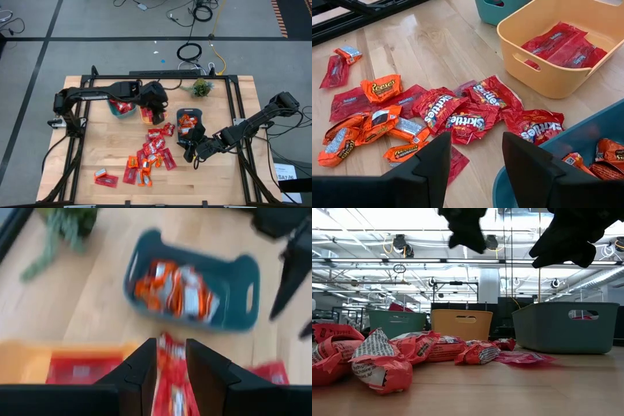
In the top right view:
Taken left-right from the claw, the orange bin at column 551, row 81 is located 4.3 inches right.
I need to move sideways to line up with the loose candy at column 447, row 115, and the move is 1.2 inches left.
